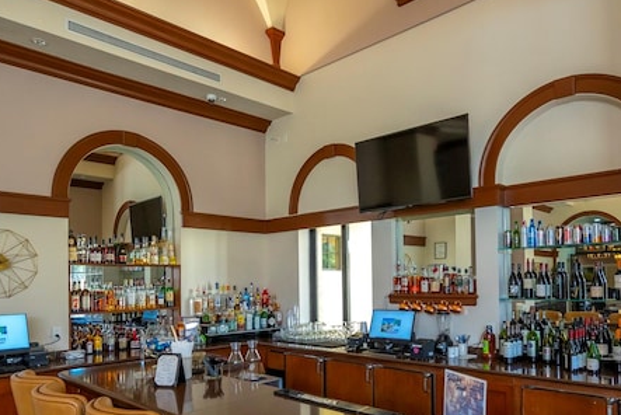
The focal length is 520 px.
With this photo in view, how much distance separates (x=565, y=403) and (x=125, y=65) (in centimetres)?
469

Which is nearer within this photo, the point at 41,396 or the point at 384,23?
the point at 41,396

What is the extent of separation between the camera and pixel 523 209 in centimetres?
431

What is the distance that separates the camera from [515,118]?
168 inches

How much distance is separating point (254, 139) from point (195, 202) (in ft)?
4.07

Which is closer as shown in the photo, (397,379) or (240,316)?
(397,379)

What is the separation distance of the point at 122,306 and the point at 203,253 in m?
1.10

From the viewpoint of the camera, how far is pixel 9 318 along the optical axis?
14.1 ft

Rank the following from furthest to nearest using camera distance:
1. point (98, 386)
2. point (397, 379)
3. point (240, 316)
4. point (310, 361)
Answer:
point (240, 316), point (310, 361), point (397, 379), point (98, 386)

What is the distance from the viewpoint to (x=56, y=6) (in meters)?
4.53

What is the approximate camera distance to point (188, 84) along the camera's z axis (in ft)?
18.4

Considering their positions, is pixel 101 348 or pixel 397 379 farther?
pixel 101 348

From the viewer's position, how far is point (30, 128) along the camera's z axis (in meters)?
4.84

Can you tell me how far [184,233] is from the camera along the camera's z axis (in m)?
5.87

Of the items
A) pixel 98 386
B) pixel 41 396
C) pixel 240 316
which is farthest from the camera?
pixel 240 316

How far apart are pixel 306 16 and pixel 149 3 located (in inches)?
73.3

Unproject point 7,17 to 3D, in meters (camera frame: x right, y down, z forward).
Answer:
(-2.34, -1.46, 4.24)

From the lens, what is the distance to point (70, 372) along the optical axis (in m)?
3.50

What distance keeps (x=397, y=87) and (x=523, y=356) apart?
2.87m

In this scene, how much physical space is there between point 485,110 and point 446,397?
3.35 metres

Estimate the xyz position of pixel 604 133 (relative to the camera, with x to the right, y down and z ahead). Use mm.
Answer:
(2226, -555, 3836)

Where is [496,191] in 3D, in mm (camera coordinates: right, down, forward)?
(1574, -134, 4298)

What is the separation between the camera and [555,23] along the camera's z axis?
4120 mm
